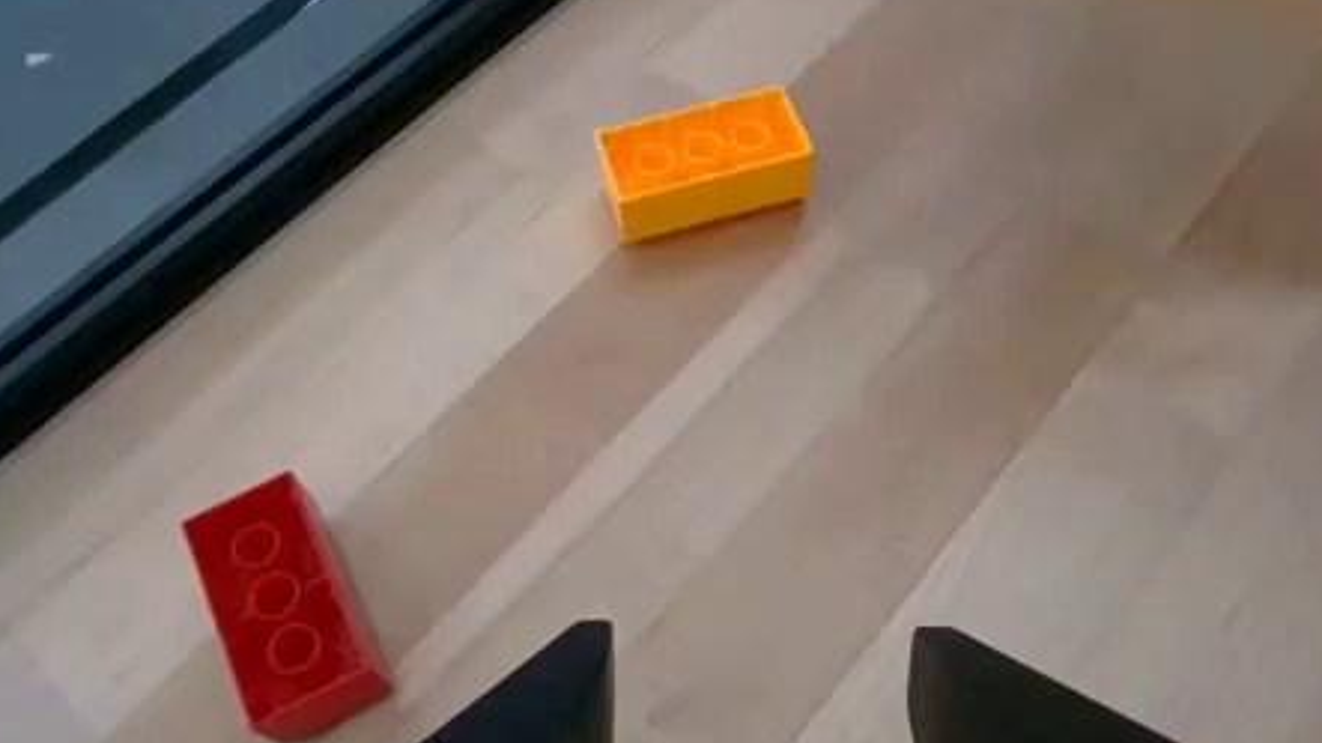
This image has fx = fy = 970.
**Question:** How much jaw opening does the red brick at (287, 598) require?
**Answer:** About 1.4 in

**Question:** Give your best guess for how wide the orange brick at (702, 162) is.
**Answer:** About 1.5 in

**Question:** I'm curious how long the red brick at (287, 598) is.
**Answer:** About 2.6 in

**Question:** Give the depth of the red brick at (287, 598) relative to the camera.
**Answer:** About 9.8 in

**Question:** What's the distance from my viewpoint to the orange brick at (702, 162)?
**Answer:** About 11.9 in

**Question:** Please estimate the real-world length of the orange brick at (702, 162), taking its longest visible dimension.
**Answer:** About 2.7 in

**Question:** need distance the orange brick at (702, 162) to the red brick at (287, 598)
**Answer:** About 7.1 in

